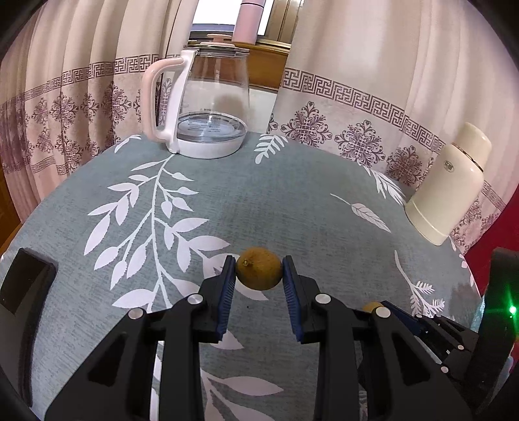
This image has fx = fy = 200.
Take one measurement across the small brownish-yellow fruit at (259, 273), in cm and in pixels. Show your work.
Actual size: about 2.7 cm
Edge pixels: (259, 246), (259, 290)
Size in pixels = 290 - 246 = 44 px
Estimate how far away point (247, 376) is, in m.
0.10
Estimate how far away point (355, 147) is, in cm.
46.5
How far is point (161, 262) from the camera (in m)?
0.16
